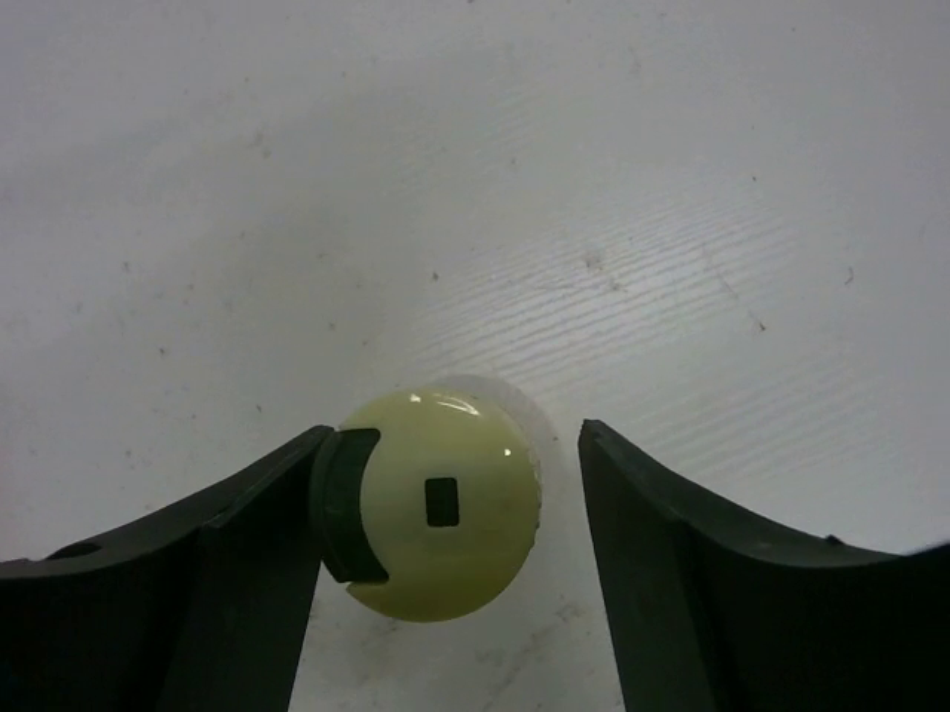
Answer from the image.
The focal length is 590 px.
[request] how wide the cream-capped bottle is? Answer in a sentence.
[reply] To fit around the cream-capped bottle, the fingers should spread 46 mm.
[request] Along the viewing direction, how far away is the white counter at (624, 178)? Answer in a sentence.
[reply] The white counter lies at roughly 227 mm from the camera.
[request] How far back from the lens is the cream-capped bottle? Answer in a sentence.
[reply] The distance from the camera to the cream-capped bottle comes out to 116 mm.
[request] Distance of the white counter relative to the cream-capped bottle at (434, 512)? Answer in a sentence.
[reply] The estimated distance from the white counter to the cream-capped bottle is 164 mm.
